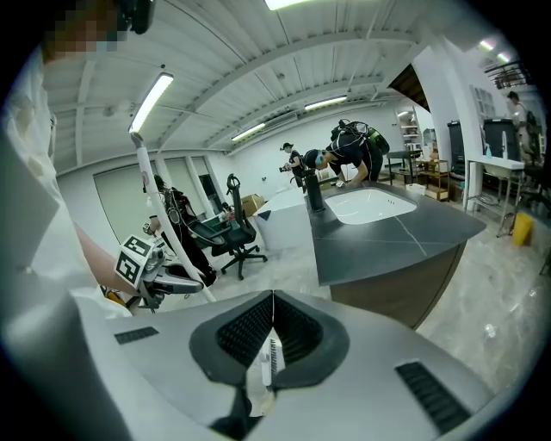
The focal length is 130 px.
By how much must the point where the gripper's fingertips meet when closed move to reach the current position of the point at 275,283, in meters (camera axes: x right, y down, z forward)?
(0.000, 0.531, 1.134)

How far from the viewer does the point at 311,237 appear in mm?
1641

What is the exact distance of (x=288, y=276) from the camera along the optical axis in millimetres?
1288

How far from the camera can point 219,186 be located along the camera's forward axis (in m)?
4.11

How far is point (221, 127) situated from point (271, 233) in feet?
10.98

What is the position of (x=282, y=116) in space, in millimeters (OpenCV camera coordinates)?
(184, -3242, 3222)

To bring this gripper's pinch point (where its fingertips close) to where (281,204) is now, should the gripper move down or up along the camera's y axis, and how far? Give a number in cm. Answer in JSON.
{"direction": "up", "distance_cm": 33.9}

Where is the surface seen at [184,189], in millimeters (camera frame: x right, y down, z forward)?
(-2535, -982, 3098)

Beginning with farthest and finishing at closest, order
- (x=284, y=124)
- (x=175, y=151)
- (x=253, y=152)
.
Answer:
(x=253, y=152)
(x=284, y=124)
(x=175, y=151)

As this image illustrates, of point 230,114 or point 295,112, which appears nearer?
point 230,114

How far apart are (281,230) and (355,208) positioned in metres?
1.18

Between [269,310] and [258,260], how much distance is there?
1702 mm

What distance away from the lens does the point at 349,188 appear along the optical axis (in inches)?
30.30

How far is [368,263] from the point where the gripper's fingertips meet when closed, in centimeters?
21.3

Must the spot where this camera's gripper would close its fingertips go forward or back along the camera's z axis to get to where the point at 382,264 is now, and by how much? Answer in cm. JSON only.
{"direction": "forward", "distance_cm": 9.0}

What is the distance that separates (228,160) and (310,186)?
5.15 meters

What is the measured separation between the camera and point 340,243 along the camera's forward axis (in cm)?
29.9

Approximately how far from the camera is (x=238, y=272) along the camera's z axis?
1.61 metres

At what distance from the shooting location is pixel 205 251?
2.65 m

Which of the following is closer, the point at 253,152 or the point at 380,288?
the point at 380,288

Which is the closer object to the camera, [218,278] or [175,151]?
[218,278]

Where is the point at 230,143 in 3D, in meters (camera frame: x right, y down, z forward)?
(-1.638, -2.903, 4.025)

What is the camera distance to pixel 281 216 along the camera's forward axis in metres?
1.60

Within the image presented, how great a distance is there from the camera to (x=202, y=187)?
3563mm

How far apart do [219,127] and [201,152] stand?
1.12 meters

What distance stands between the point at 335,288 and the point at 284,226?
1.39m

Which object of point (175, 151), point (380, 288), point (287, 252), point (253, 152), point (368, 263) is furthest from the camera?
point (253, 152)
